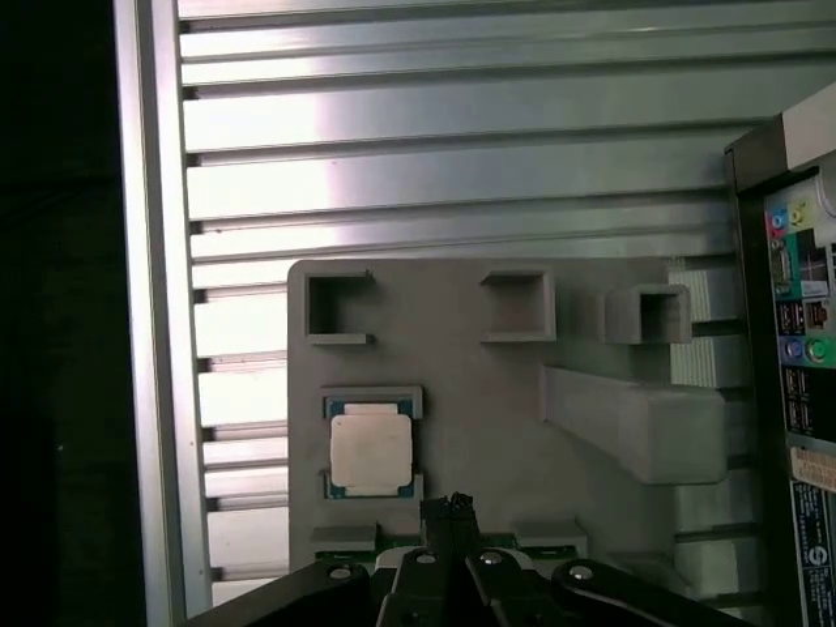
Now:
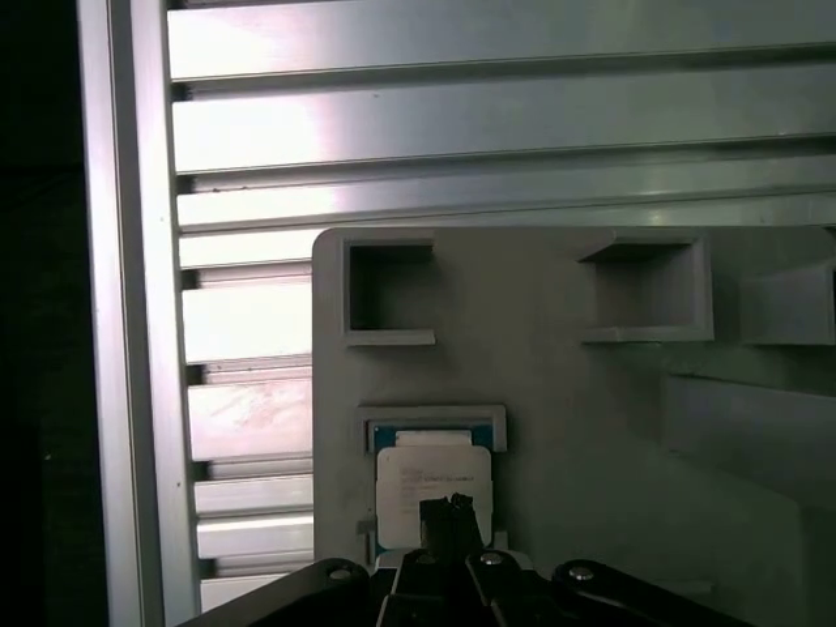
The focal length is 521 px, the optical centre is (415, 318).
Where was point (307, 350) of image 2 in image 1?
[284, 348]
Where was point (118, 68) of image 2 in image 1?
[147, 143]
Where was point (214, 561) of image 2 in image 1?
[218, 499]
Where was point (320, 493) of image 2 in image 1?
[293, 450]
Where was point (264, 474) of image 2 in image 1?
[253, 437]
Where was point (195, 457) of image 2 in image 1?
[203, 425]
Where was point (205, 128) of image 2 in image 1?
[212, 187]
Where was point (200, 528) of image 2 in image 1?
[207, 475]
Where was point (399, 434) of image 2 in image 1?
[346, 406]
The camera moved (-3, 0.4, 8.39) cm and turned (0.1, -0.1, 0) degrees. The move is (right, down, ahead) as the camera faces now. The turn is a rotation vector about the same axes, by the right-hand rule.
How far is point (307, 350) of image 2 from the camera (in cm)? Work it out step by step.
In image 1: (284, 348)
Lens distortion: small
Corrected for the turn = (284, 348) rotated by (-0.1, 0.1, 0) degrees = (285, 349)
Parallax in x = 285 - 307 = -22 px
Pixels from centre = 285 - 415 = -130 px
Depth = (focal length * move right - pixels from centre * move ahead) / parallax = (521 * (-3) - (-130) * 8.39) / (-22) = (-1563 - (-1090.7)) / (-22) = -472.3 / (-22) = 21.5 cm
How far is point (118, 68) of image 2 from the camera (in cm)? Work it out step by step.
In image 1: (147, 143)
Lens distortion: small
Corrected for the turn = (147, 143) rotated by (-0.1, 0.1, 0) degrees = (148, 144)
Parallax in y = 144 - 68 = 76 px
Pixels from centre = 144 - 318 = -174 px
Depth = (focal length * move down - pixels from centre * move ahead) / parallax = (521 * 0.4 - (-174) * 8.39) / 76 = (208.4 - (-1459.86)) / 76 = 1668.26 / 76 = 22.0 cm
